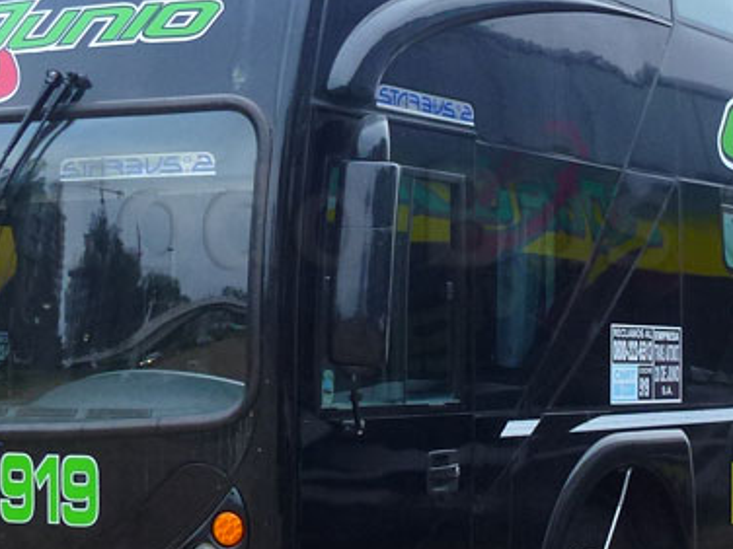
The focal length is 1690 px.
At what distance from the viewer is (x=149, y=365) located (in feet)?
18.0

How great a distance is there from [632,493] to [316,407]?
7.87 feet

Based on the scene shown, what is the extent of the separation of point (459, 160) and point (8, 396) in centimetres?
180

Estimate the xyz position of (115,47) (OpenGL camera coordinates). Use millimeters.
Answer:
(-835, 759, -5677)

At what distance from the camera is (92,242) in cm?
558

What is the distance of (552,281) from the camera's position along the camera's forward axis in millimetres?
6718

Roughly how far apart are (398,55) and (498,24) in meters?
0.71

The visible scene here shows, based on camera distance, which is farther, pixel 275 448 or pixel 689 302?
pixel 689 302

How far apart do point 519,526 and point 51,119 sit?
7.60ft

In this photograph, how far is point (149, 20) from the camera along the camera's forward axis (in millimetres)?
5679

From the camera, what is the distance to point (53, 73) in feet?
18.7

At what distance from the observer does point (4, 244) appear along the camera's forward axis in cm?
572

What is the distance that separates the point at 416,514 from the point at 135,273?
129 cm

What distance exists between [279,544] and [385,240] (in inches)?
39.6

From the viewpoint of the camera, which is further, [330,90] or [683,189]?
[683,189]

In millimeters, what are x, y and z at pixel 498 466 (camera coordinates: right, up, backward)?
(491, -714, -6313)

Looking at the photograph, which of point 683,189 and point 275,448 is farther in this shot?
point 683,189

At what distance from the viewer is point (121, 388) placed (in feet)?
18.0

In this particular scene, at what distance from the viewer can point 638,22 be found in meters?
7.45

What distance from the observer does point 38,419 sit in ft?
18.3

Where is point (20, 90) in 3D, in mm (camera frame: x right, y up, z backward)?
(-1173, 627, -5799)
